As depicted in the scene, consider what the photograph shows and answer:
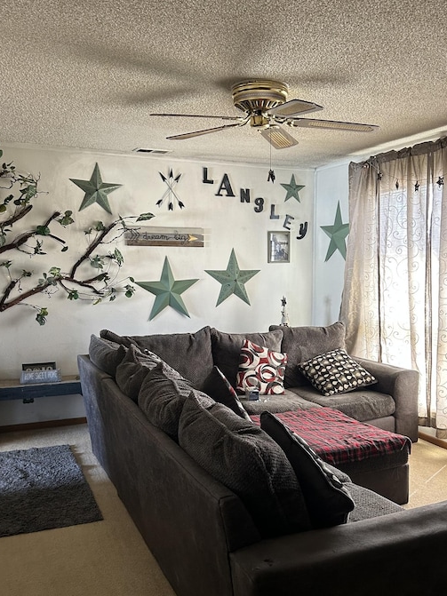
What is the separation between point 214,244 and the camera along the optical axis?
567 centimetres

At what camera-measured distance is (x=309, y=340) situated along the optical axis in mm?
4833

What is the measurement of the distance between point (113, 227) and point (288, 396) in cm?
217

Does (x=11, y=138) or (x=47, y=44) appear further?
(x=11, y=138)

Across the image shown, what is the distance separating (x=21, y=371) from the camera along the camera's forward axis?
502 cm

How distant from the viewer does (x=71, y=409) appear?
5242mm

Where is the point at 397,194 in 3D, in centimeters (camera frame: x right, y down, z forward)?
(139, -83, 475)

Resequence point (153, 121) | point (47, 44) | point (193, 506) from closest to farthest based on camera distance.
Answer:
point (193, 506) < point (47, 44) < point (153, 121)

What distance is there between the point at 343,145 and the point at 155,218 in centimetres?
176

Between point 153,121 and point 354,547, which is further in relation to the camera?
point 153,121

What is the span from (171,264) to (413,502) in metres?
3.05

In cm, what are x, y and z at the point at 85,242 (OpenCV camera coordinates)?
(-118, -47, 521)

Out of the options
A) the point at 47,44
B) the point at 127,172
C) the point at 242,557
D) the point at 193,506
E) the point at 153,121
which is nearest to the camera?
the point at 242,557

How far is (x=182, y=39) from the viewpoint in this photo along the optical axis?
2.62 metres

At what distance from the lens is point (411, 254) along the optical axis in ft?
15.0

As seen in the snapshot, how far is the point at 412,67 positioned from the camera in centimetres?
296

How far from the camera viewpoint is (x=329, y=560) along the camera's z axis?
1655 millimetres

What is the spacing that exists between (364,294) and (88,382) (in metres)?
2.49

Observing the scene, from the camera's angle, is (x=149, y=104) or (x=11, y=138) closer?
(x=149, y=104)

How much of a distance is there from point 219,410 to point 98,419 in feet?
5.63

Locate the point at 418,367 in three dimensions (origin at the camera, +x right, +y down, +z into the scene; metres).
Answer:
(1.51, 0.54, 4.54)

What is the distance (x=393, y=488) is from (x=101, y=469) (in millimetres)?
1938

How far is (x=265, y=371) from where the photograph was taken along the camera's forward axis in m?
4.46
